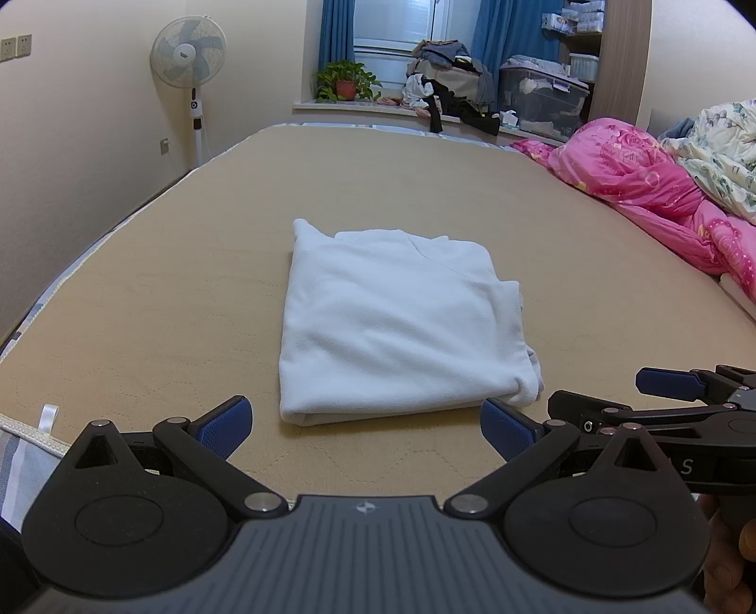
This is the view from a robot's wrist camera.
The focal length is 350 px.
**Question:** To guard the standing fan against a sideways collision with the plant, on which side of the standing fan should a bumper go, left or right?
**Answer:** right

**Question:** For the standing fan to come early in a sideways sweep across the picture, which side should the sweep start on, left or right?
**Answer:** left

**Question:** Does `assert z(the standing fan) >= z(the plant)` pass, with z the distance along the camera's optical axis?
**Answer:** no

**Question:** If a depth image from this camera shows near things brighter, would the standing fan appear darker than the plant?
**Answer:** no

